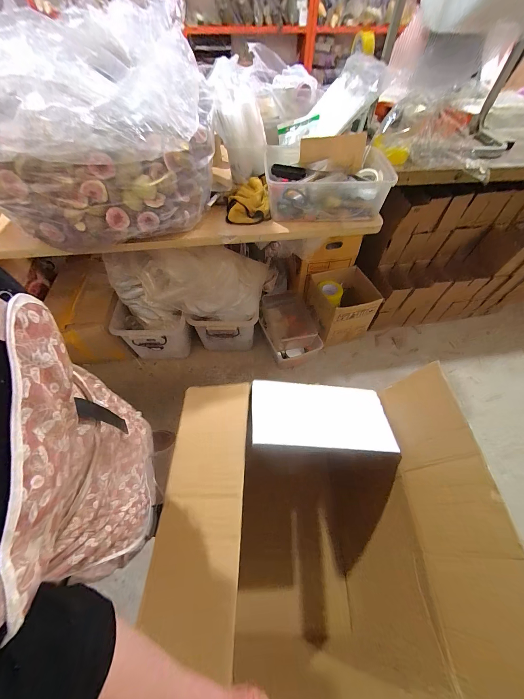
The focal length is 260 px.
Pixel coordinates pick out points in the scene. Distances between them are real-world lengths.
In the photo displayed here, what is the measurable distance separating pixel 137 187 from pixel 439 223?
3.755ft

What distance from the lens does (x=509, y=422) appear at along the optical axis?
116.3cm

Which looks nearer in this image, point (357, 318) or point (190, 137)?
point (190, 137)

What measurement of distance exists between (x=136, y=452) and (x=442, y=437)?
0.687 meters

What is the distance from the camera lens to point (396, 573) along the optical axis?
0.767 meters

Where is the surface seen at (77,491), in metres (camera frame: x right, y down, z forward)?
(-0.259, 0.199, 0.370)

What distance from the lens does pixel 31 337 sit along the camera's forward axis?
20.4cm

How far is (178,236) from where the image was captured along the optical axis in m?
0.754

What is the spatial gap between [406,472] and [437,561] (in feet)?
0.564

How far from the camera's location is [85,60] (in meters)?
0.513

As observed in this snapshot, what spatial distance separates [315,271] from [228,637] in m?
1.240

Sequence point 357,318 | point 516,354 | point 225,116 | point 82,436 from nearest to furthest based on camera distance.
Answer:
point 82,436
point 225,116
point 357,318
point 516,354

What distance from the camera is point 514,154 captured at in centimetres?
85.7

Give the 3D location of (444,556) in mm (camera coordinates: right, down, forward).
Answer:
(355, 401, 512)

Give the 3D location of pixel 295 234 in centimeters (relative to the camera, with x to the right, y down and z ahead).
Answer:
(10.0, -33.9, 77.9)

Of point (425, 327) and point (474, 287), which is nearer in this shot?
point (474, 287)

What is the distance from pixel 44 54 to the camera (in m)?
0.507

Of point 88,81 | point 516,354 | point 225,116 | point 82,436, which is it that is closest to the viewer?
point 82,436

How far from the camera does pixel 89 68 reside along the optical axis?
0.520m

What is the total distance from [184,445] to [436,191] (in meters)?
1.131

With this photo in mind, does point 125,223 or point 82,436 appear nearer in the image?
point 82,436

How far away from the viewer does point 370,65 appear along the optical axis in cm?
71.6

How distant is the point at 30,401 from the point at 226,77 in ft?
3.778
